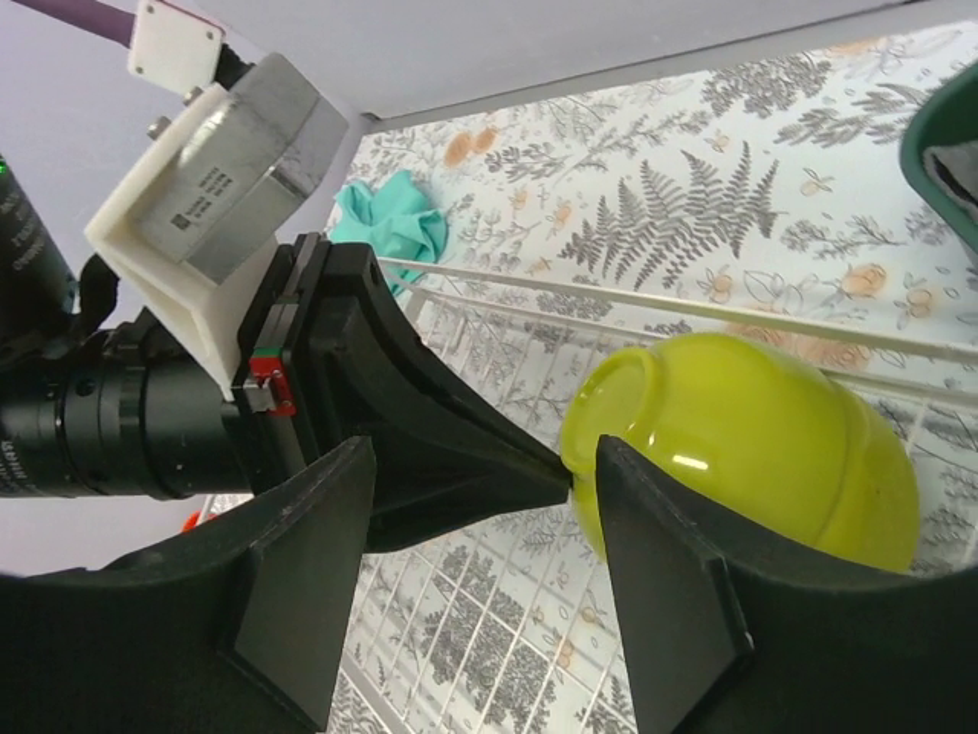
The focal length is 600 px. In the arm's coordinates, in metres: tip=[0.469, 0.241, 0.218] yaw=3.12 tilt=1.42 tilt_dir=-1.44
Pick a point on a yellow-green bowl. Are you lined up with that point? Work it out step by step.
Yellow-green bowl: pixel (738, 419)
Spot straight below the gripper: (782, 560)
Error right in the image ≈ 0.038 m (measured in the arm's xy plane; from this camera angle, the point appears left of the landing spot)
Error up in the image ≈ 0.021 m
Image right, in the arm's axes = (cos(yaw), sin(yaw)) = (cos(3.12), sin(3.12)) = (-1.000, 0.022)
Image up, in the arm's axes = (-sin(yaw), cos(yaw)) = (-0.022, -1.000)
Move = error right × image right + error up × image up = 0.038 × (-1.000, 0.022) + 0.021 × (-0.022, -1.000) = (-0.038, -0.020) m
New position = tip + move = (0.469, 0.241) + (-0.038, -0.020) = (0.431, 0.221) m
Distance to move = √((-0.038)² + (-0.020)²) = 0.043 m
Lined up (within 0.02 m)? 0.043 ≥ 0.02, so no
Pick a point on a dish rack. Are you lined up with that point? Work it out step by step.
Dish rack: pixel (483, 630)
Spot straight below the gripper: (782, 560)
Error right in the image ≈ -0.194 m
Error up in the image ≈ -0.019 m
Image right, in the arm's axes = (cos(yaw), sin(yaw)) = (cos(3.12), sin(3.12)) = (-1.000, 0.022)
Image up, in the arm's axes = (-sin(yaw), cos(yaw)) = (-0.022, -1.000)
Move = error right × image right + error up × image up = -0.194 × (-1.000, 0.022) + (-0.019) × (-0.022, -1.000) = (0.194, 0.015) m
New position = tip + move = (0.469, 0.241) + (0.194, 0.015) = (0.663, 0.256) m
Distance to move = √(0.194² + 0.015²) = 0.195 m
Lined up (within 0.02 m)? 0.195 ≥ 0.02, so no
